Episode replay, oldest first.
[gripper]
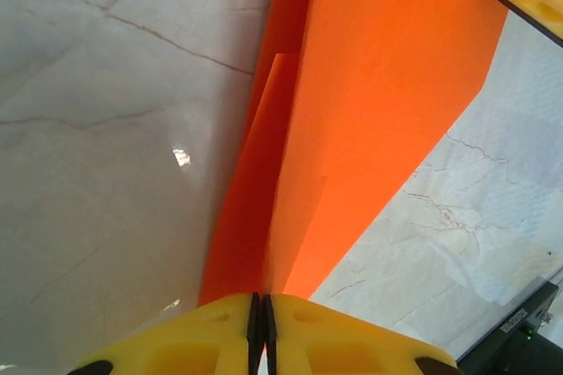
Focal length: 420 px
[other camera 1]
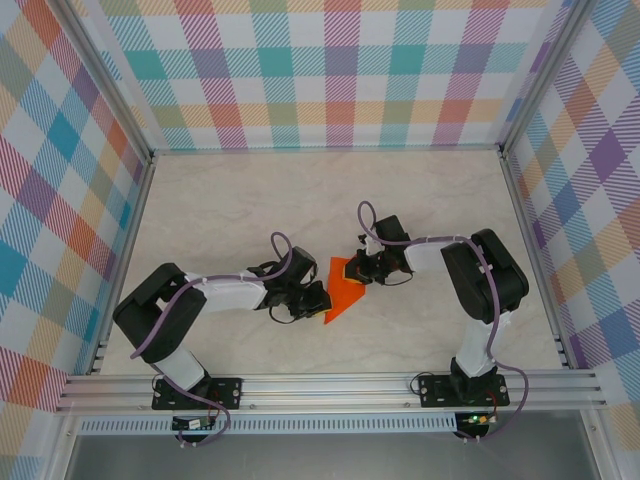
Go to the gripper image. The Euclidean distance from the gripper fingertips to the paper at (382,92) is 2.4 in.
